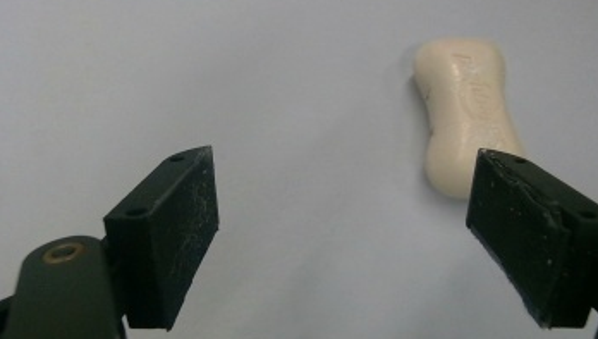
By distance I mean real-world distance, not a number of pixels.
From the spot at pixel 184,14 to the spot at pixel 578,50 it is 25.2 cm.
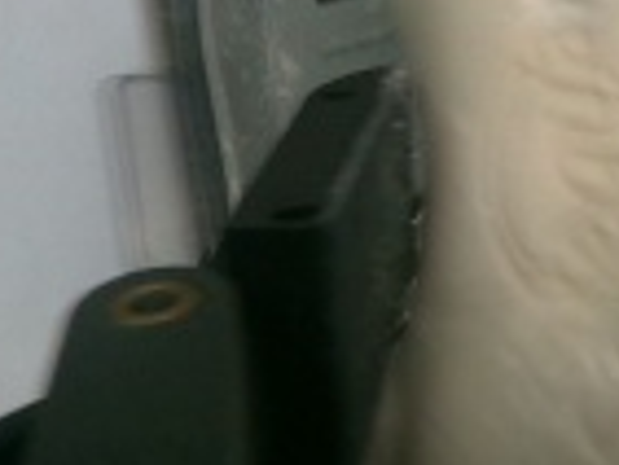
From the spot at pixel 283,212 to the spot at pixel 230,392 it is 1.6 cm.
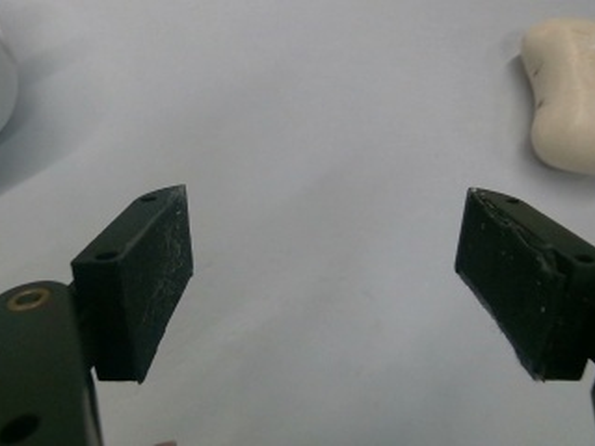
From the spot at pixel 292,272 to the spot at pixel 331,181 it is 5.1 cm.
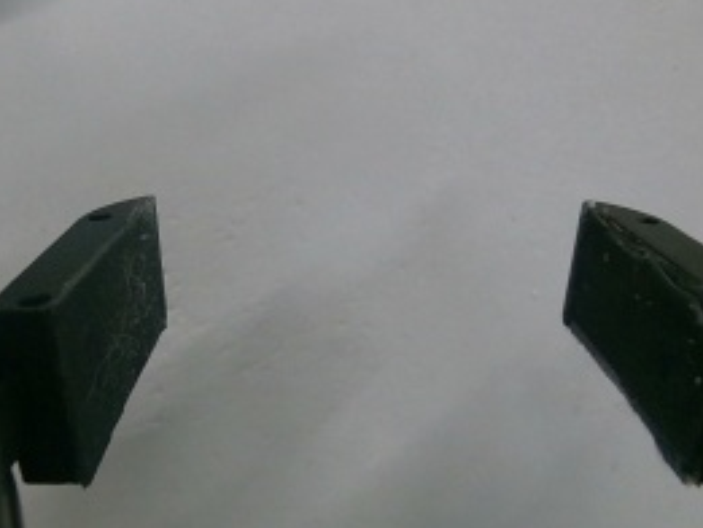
From the spot at pixel 52,270 to the spot at pixel 270,435 it is 6.4 cm.
